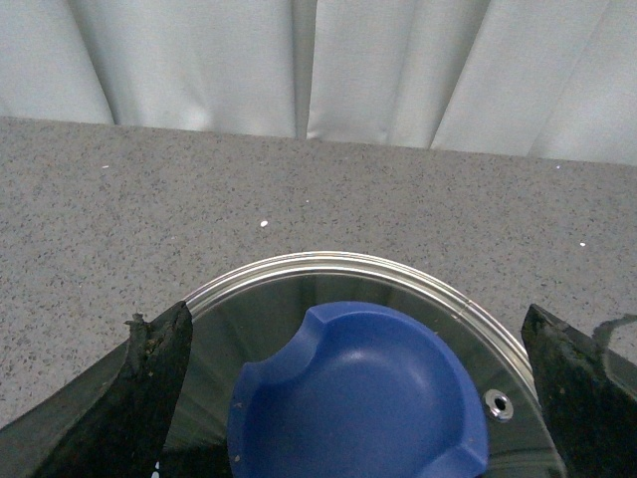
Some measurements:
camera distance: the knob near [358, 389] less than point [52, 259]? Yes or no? Yes.
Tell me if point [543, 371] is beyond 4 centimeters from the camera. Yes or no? Yes.
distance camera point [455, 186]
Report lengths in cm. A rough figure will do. 36 centimeters, roughly.
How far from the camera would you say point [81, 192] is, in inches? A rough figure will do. Estimated at 13 inches.
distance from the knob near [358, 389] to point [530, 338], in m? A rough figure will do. Somewhere around 0.04 meters.
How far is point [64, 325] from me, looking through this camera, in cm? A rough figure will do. Depth: 25 centimeters.
